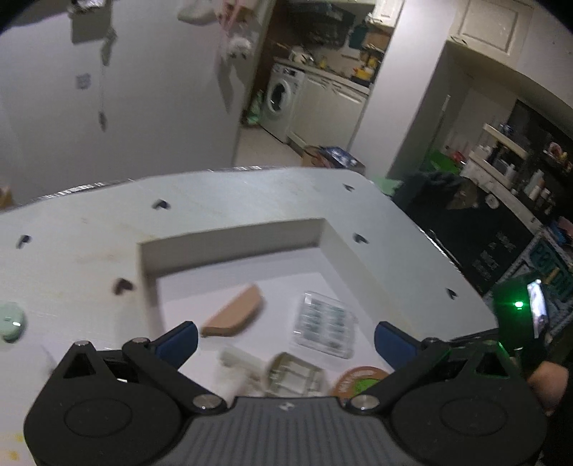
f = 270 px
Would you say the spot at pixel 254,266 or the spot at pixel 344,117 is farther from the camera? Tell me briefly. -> It would be the spot at pixel 344,117.
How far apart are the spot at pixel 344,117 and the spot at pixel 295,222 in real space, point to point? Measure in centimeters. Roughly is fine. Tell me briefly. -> About 193 centimeters apart.
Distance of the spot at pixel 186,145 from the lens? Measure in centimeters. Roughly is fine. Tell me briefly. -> Around 101 centimeters.
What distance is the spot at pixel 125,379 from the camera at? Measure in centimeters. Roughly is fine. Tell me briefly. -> Looks like 8 centimeters.
